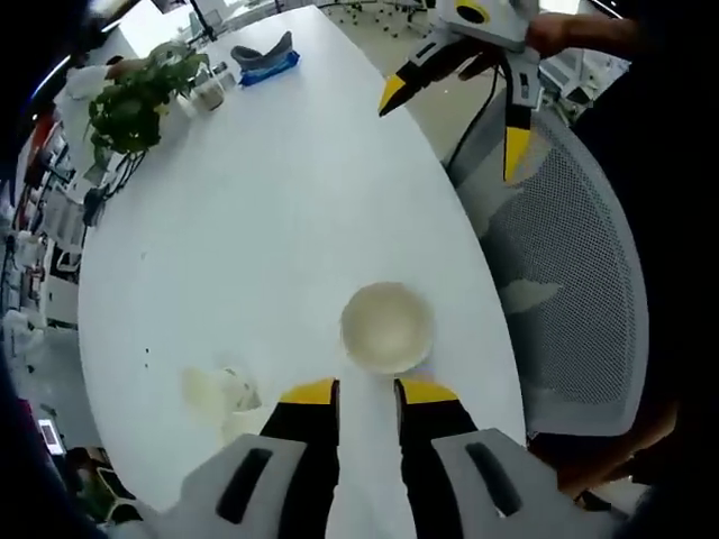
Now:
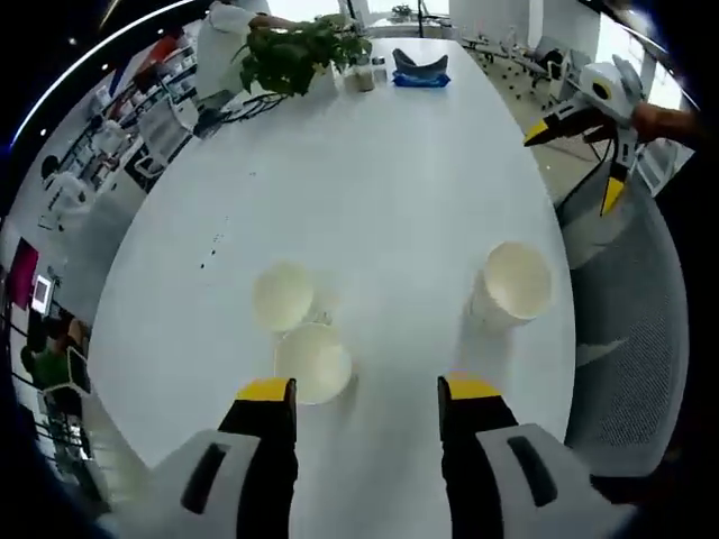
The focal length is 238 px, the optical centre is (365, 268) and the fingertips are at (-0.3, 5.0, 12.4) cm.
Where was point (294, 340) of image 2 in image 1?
[232, 430]
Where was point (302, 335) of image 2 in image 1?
[234, 424]
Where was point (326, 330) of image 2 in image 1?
[247, 417]
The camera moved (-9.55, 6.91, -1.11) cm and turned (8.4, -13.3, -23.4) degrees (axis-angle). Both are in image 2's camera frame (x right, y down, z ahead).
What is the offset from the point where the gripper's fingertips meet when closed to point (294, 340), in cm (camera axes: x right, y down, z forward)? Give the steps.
Same point in image 1: (232, 430)
Lens distortion: too large to triangulate
Estimated depth ≈ 19.7 cm
Right of the camera ≈ -6.3 cm
Down from the camera ≈ 6.4 cm
Offset = (right, down, depth) − fingertips = (-6.3, 6.4, 19.7) − (-0.3, 5.0, 12.4) = (-6.0, 1.4, 7.3) cm
Is that point where the fingertips would close? no
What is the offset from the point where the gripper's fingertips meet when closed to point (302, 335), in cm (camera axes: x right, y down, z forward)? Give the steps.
Same point in image 1: (234, 424)
Lens distortion: too large to triangulate
Estimated depth ≈ 19.9 cm
Right of the camera ≈ -5.6 cm
Down from the camera ≈ 5.9 cm
Offset = (right, down, depth) − fingertips = (-5.6, 5.9, 19.9) − (-0.3, 5.0, 12.4) = (-5.3, 0.9, 7.5) cm
Is that point where the fingertips would close? no
